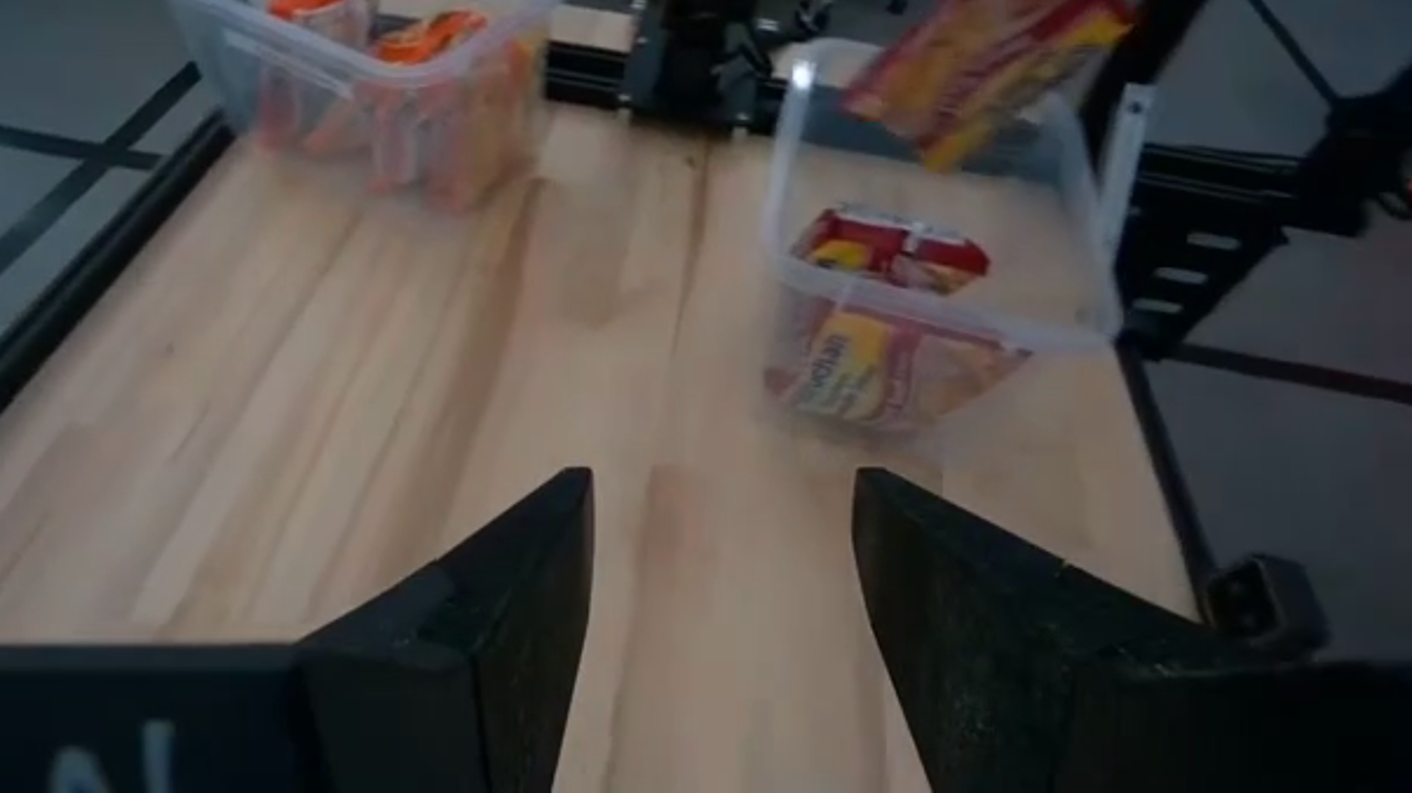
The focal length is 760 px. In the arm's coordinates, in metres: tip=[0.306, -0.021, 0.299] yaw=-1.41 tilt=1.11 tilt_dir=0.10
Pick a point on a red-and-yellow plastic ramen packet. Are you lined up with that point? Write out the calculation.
Red-and-yellow plastic ramen packet: pixel (1014, 31)
Spot straight below the gripper: below the image
Gap right in the image ~ 0.200 m
Gap up in the image ~ 0.382 m
Image right, in the arm's axes = (cos(yaw), sin(yaw)) = (cos(-1.41), sin(-1.41)) = (0.160, -0.987)
Image up, in the arm's axes = (-sin(yaw), cos(yaw)) = (0.987, 0.160)
Move = gap right * image right + gap up * image up = 0.200 * (0.160, -0.987) + 0.382 * (0.987, 0.160) = (0.409, -0.136) m
Goal = tip + move = (0.306, -0.021) + (0.409, -0.136) = (0.715, -0.157) m
Distance to move = sqrt(0.409**2 + (-0.136)**2) = 0.431 m
Lined up (within 0.02 m)? 0.431 >= 0.02, so no
